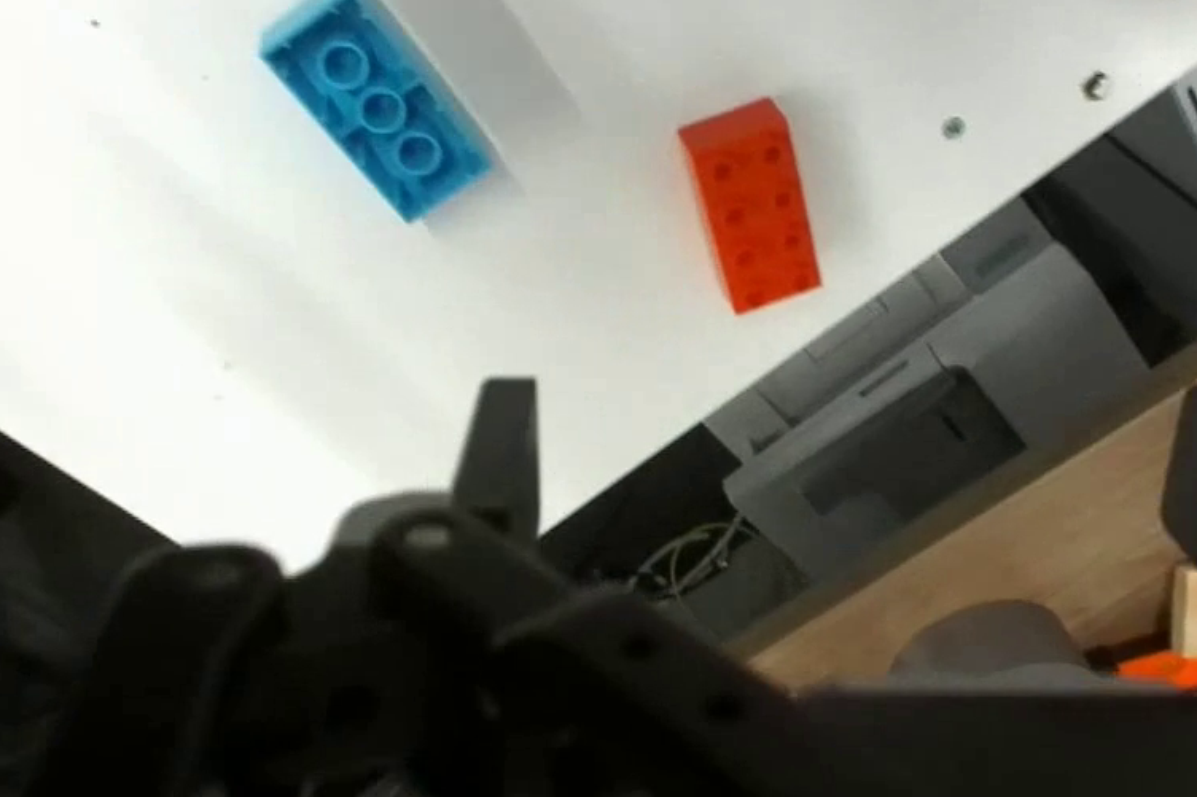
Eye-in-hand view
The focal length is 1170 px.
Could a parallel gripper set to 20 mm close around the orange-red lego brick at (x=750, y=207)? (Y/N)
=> N
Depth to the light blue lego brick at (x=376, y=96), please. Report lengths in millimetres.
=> The camera is 334 mm from the light blue lego brick at (x=376, y=96).
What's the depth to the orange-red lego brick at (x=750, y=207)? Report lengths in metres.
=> 0.366 m or so.
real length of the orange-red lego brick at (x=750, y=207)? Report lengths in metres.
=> Roughly 0.064 m.
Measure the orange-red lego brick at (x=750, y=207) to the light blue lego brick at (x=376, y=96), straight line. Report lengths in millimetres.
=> 118 mm
